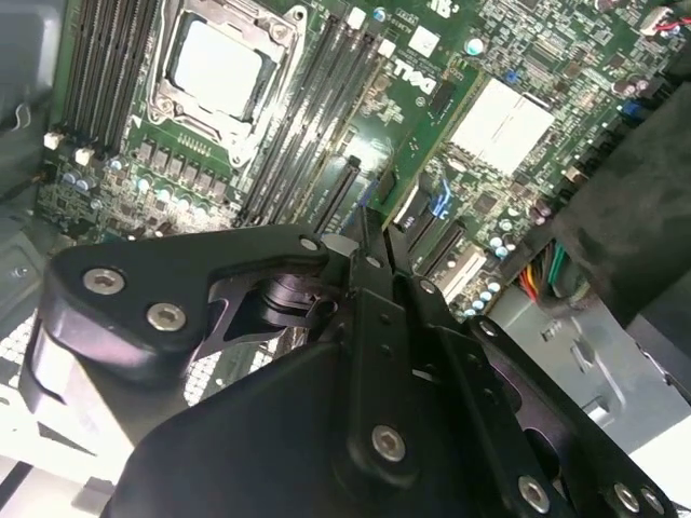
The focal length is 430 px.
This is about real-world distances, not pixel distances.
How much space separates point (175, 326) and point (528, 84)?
0.787 feet

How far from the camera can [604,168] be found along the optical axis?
0.23 metres

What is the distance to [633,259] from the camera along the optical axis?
189 millimetres

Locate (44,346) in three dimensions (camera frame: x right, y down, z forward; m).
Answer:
(-0.051, 0.016, 0.073)

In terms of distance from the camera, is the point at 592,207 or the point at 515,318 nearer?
the point at 592,207

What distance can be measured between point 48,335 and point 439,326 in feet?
0.27

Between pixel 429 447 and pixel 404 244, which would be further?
pixel 404 244

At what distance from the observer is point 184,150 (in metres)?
0.28

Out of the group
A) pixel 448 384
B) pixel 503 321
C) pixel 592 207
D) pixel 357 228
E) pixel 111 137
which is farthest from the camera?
pixel 503 321

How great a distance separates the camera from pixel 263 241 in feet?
0.36

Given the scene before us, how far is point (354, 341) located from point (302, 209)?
212mm

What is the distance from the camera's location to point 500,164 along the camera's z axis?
0.833ft

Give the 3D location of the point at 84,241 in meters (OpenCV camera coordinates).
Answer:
(-0.192, -0.011, 0.314)

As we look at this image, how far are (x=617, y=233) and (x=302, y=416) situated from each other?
19.4cm

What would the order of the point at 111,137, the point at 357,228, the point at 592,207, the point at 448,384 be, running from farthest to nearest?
the point at 111,137
the point at 592,207
the point at 357,228
the point at 448,384

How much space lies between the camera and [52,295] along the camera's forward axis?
6.9 centimetres

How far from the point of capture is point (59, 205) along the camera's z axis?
0.31 m

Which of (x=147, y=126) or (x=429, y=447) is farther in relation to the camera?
(x=147, y=126)

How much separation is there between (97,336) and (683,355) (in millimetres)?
196

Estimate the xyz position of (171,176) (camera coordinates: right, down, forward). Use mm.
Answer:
(-116, -53, 286)

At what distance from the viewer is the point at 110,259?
0.08 m

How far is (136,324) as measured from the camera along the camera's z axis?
0.229 ft

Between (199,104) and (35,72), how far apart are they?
0.319ft
